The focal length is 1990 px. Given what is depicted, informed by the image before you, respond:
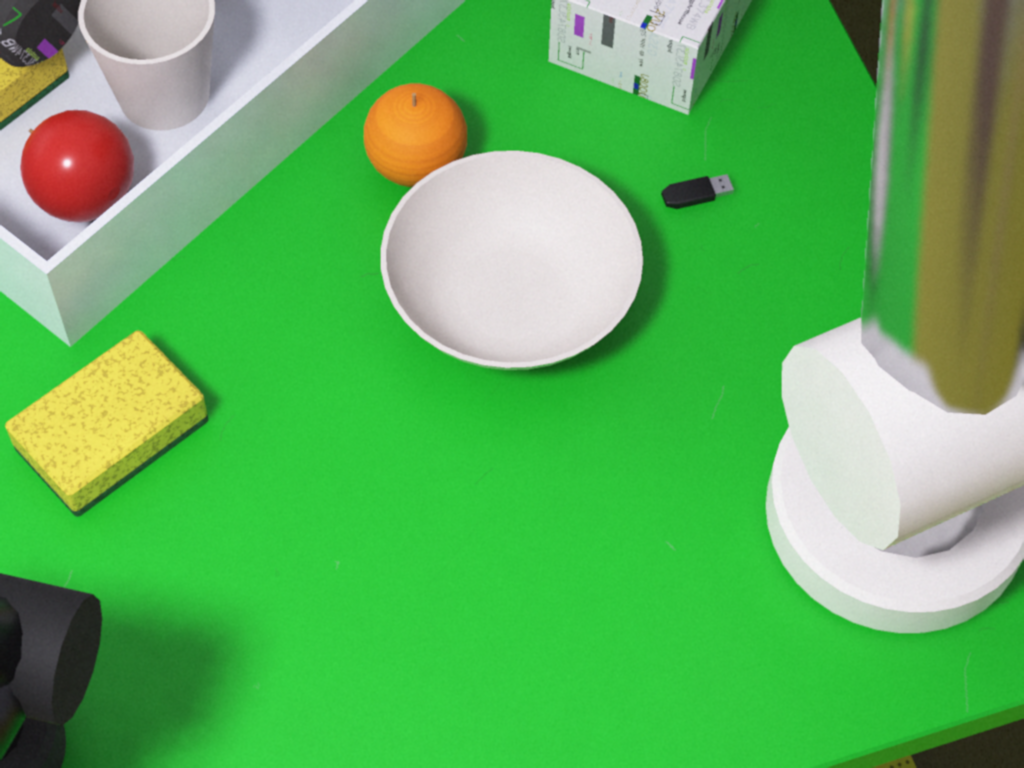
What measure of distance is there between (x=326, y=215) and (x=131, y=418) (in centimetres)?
18.8

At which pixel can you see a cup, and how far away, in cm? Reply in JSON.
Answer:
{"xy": [148, 36], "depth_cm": 122.9}

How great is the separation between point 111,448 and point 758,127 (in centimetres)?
44.6

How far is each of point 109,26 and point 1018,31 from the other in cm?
62.3

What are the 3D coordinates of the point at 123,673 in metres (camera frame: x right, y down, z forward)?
(-0.204, 0.152, 1.042)

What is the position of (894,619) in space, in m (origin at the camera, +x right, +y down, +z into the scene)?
(0.201, 0.124, 1.044)

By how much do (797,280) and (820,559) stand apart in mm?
203

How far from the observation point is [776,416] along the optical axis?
1.13m

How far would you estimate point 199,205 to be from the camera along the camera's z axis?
3.829ft

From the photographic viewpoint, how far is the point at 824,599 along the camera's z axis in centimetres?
105.8

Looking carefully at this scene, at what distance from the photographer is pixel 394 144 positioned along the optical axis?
116.3 centimetres

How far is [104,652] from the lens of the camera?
104.8cm

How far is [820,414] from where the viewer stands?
980mm

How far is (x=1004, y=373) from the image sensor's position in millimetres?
921

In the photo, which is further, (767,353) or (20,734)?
(767,353)

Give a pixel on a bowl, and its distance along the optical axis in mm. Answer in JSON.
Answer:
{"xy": [511, 259], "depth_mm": 1176}

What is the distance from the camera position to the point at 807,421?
3.279ft

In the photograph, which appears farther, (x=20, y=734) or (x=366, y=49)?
(x=366, y=49)

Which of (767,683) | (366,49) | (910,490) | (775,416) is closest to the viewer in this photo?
(910,490)
